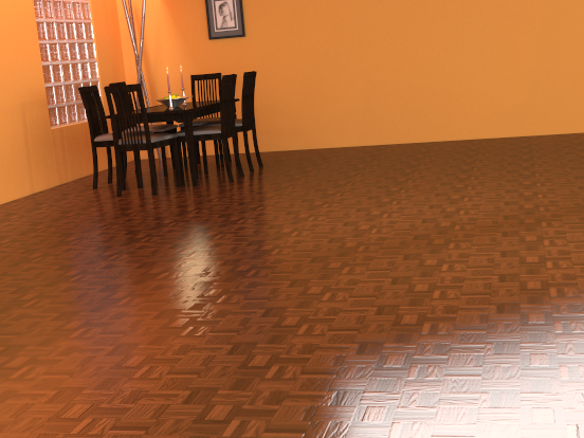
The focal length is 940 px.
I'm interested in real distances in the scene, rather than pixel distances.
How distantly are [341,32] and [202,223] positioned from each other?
3.90 m

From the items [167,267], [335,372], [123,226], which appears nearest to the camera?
[335,372]

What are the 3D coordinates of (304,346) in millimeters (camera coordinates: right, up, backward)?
(39, -411, -3011)

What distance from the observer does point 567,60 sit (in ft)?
27.5

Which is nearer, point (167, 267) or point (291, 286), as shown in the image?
point (291, 286)

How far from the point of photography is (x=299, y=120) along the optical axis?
904 centimetres

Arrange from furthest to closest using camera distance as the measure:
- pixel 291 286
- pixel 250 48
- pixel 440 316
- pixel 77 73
pixel 250 48, pixel 77 73, pixel 291 286, pixel 440 316

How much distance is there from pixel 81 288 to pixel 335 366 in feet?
5.48

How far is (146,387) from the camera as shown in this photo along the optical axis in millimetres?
2749

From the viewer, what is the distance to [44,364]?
3052mm

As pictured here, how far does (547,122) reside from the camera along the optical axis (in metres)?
8.52

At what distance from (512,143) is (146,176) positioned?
316 centimetres

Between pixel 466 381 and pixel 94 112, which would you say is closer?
pixel 466 381

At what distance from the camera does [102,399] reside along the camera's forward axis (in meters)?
2.68

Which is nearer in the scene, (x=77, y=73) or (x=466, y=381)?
(x=466, y=381)

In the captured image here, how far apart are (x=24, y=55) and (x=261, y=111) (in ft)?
8.07

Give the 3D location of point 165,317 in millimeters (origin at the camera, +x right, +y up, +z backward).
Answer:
(-472, -370, -3492)

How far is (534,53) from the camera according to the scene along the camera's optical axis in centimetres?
843

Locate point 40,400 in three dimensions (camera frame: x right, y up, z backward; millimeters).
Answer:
(-732, -529, -2717)

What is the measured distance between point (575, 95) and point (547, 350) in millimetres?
6101

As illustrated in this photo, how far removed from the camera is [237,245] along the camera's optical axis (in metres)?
4.72

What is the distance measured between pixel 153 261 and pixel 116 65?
200 inches

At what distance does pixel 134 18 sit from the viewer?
30.2 ft
